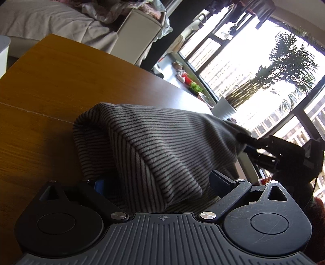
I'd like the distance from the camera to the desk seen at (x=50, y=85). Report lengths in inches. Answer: 6.5 inches
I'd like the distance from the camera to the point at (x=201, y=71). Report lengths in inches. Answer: 118.5 inches
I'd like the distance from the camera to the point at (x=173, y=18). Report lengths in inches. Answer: 44.8 inches
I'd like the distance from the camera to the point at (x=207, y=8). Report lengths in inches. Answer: 82.3 inches
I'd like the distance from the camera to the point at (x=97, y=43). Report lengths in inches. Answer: 29.3 inches
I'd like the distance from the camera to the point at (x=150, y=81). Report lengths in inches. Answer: 14.9 inches
